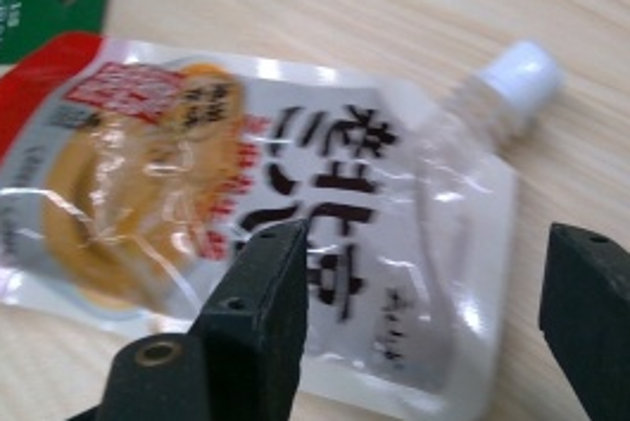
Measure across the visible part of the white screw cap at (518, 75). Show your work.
Real size ≈ 1.8 cm
Edge pixels: (501, 54), (543, 106)
Size in the image = √((543 − 501)² + (106 − 54)²) = 67 px
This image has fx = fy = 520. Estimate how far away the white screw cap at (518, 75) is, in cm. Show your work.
Depth = focal length × real size ÷ size in the image = 520 × 1.8 ÷ 67 = 14.0 cm
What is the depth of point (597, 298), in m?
0.077
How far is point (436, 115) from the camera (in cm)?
14.3
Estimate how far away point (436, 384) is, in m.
0.120
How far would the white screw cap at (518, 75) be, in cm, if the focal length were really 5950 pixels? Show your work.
Depth = focal length × real size ÷ size in the image = 5950 × 1.8 ÷ 67 = 159.9 cm
